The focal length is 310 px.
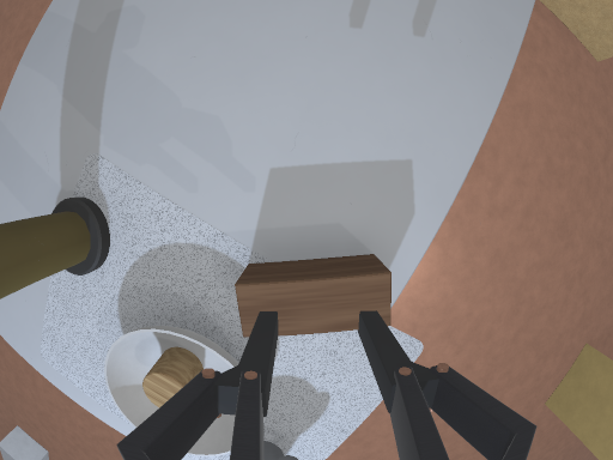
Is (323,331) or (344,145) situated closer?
(323,331)

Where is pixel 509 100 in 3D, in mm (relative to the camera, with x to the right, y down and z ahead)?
(742, -475, 884)

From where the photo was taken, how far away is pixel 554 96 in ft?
2.873

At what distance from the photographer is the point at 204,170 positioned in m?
0.288

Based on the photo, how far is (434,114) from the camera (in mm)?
281

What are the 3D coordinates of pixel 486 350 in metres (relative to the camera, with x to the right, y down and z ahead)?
(0.732, 0.489, 1.034)

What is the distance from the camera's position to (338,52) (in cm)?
27.1

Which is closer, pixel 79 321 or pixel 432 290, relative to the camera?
pixel 79 321

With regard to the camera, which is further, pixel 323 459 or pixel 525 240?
pixel 525 240

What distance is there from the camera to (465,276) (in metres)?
0.982

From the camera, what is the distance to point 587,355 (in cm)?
101.0

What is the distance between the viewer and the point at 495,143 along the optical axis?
91.0 centimetres

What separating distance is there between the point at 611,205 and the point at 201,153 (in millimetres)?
1689

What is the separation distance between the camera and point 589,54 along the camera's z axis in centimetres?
83.4

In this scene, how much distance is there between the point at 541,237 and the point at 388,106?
43.26 inches

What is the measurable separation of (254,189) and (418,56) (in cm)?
22.0

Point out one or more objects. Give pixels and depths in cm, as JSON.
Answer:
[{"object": "cylinder", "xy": [170, 374], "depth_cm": 26.1}, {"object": "block", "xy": [315, 294], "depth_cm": 23.9}]

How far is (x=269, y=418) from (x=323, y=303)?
21.0cm
